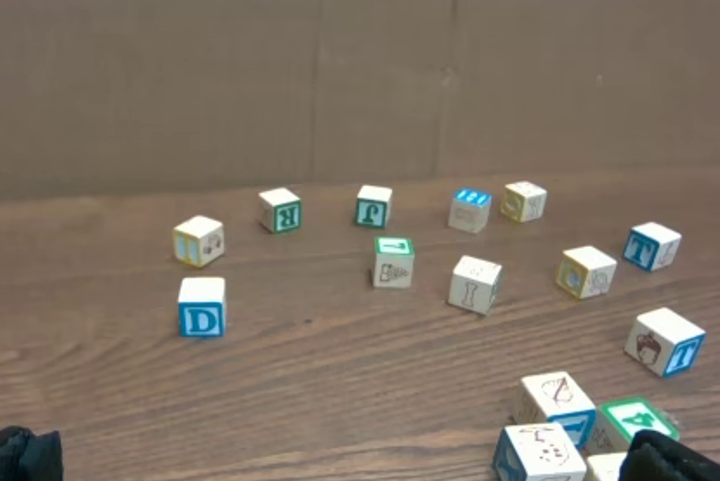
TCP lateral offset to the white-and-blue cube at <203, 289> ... left 3.1 inches
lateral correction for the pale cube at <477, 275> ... right
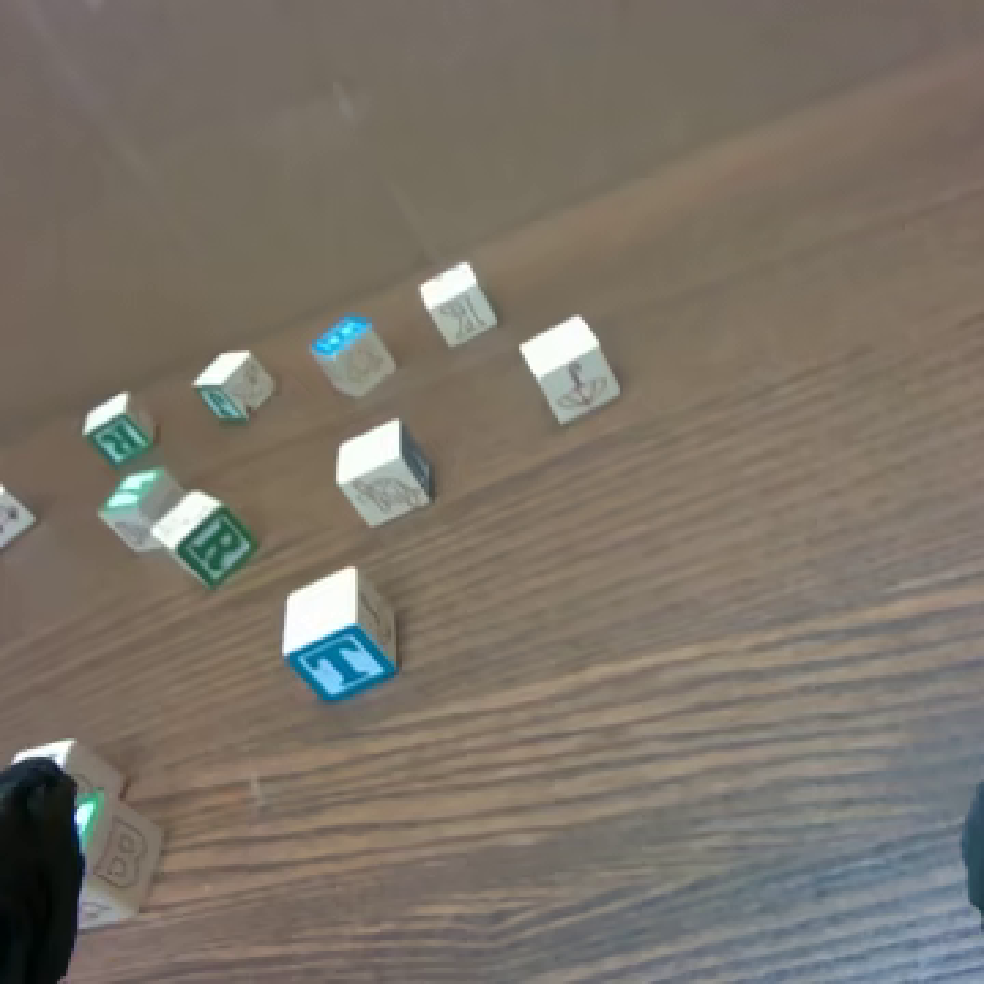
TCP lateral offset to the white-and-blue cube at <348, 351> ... left 4.2 inches
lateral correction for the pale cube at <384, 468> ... left
